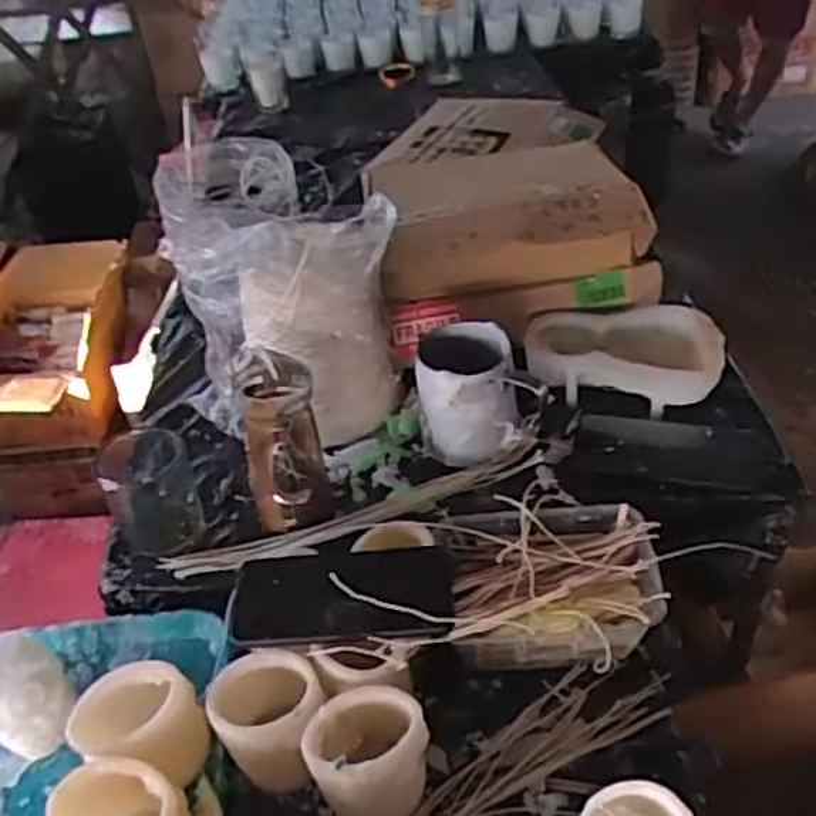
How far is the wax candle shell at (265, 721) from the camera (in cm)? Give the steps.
Edges: (266, 648), (266, 792)
Physical size ≈ 10.0 cm
Size in the image = 792 − 648 = 144 px
Focal length ≈ 840 px
Distance = focal length × physical size ÷ size in the image = 840 × 10.0 ÷ 144 = 58.3 cm
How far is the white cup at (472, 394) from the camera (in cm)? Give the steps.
Edges: (465, 321), (465, 466)
Physical size ≈ 12.9 cm
Size in the image = 466 − 321 = 145 px
Distance = focal length × physical size ÷ size in the image = 840 × 12.9 ÷ 145 = 74.7 cm
